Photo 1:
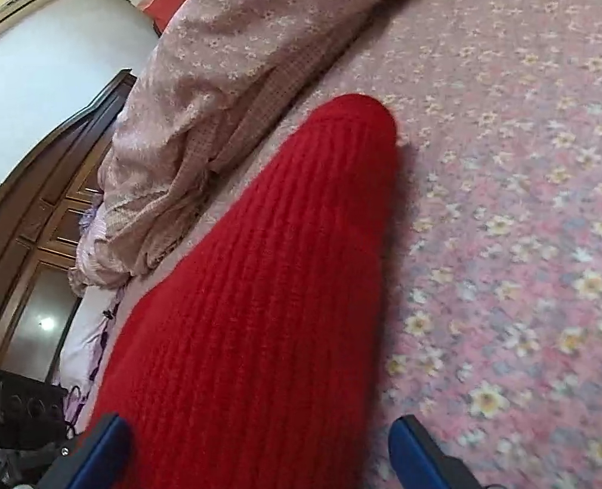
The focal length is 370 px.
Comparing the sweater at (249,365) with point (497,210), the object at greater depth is point (497,210).
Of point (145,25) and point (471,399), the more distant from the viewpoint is point (145,25).
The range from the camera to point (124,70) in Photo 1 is 1810 millimetres.
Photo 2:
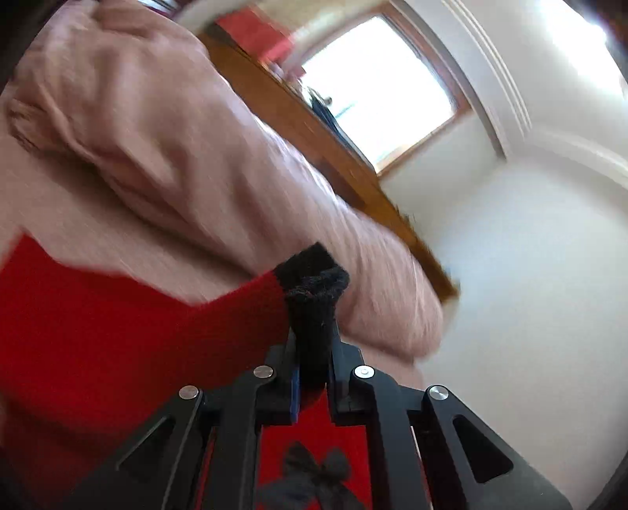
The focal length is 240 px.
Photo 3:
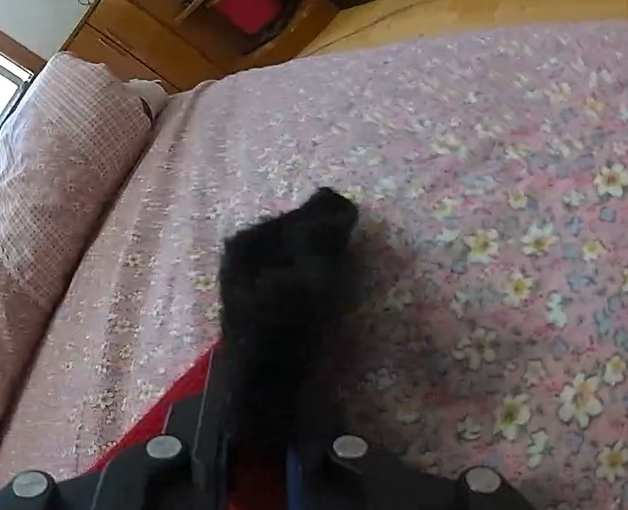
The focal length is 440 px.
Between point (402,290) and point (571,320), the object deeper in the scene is point (402,290).
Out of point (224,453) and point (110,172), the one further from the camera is point (110,172).
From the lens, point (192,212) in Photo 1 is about 558 millimetres away.
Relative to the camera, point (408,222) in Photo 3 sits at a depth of 158 millimetres.
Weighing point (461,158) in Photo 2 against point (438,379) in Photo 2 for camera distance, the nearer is point (438,379) in Photo 2.
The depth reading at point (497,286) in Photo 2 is 1561 millimetres.
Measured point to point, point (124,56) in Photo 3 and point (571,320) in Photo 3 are 2075 millimetres apart.
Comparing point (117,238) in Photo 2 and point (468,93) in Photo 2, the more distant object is point (468,93) in Photo 2.
